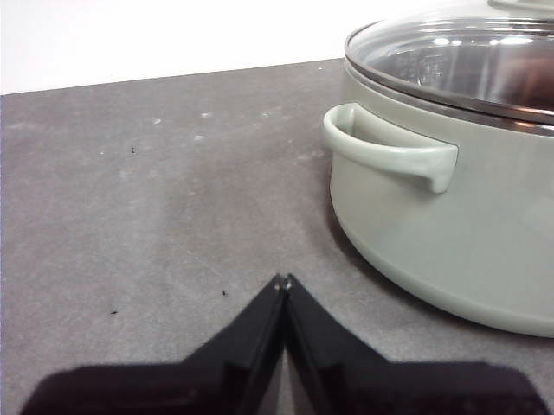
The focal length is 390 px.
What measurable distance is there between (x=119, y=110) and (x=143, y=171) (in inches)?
7.47

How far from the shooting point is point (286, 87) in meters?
0.61

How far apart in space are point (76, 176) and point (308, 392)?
0.39 metres

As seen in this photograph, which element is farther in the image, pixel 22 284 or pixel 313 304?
pixel 22 284

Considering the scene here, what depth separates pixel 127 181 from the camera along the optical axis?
39.3 cm

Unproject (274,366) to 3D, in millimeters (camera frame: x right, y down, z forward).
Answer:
(-2, 43, 107)

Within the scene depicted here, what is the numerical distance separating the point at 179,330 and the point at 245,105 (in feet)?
1.25

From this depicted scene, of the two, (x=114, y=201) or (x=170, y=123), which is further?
(x=170, y=123)

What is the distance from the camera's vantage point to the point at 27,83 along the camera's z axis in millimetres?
620

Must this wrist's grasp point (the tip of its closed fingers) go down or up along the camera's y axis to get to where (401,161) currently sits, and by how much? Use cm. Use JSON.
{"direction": "up", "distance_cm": 4.8}

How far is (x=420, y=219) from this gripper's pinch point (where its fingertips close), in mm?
104

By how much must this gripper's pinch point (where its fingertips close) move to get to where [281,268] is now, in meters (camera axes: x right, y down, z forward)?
(-0.001, 0.018, 0.155)

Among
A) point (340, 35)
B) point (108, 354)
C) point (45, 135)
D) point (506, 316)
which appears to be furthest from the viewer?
point (340, 35)

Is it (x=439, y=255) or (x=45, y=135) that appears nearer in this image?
(x=439, y=255)

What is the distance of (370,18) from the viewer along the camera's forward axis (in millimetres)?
741

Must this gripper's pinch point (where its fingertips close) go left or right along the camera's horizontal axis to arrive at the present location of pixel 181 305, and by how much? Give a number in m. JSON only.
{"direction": "left", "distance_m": 0.068}

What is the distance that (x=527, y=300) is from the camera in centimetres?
19.5

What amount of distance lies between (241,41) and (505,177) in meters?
0.62

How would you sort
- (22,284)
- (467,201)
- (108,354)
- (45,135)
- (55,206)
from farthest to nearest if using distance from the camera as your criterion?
(45,135), (55,206), (22,284), (108,354), (467,201)

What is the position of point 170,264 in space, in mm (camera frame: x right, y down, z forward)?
(-84, 42, 295)

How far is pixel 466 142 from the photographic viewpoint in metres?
0.17

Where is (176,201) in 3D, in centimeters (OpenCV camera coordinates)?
(-9.9, -0.6, 36.2)

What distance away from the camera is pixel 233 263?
294 mm

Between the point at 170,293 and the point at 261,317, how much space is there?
19.1cm

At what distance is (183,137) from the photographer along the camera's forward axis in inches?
18.61

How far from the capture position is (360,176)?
0.765ft

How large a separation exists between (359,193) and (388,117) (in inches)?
2.12
